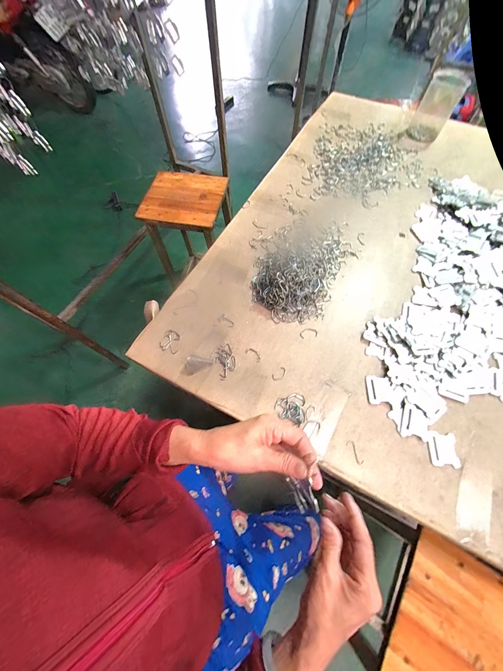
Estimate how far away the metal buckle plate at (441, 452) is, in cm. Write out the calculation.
Endpoints: (435, 431), (435, 466)
True size ≈ 6.0 cm
Apparent size = 466 - 431 = 35 px
Focal length ≈ 240 px
Depth = focal length * true size / apparent size = 240 * 6.0 / 35 = 41.1 cm
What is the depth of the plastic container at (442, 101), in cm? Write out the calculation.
Endpoints: (457, 68), (420, 143)
True size ≈ 26.3 cm
Apparent size = sqrt((457 - 420)^2 + (143 - 68)^2) = 84 px
Depth = focal length * true size / apparent size = 240 * 26.3 / 84 = 75.1 cm
